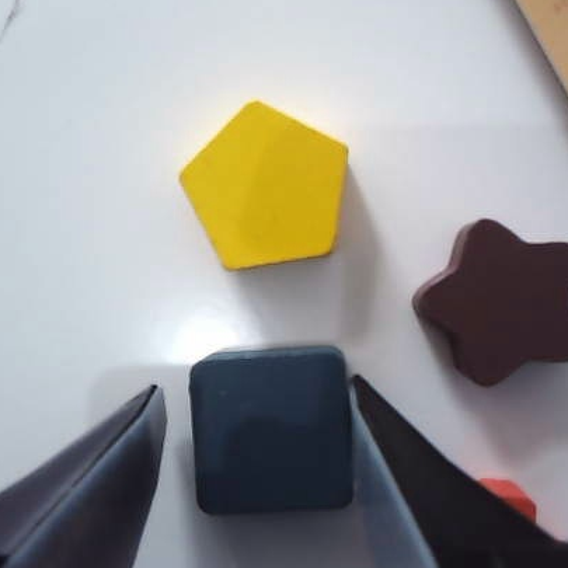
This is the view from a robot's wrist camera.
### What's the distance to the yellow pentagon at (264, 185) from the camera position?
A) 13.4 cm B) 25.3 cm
A) 13.4 cm

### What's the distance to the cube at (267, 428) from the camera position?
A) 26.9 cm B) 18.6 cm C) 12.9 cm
C) 12.9 cm

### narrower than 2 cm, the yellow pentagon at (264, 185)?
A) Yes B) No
B) No

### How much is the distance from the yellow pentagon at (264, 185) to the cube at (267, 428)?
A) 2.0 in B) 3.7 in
A) 2.0 in

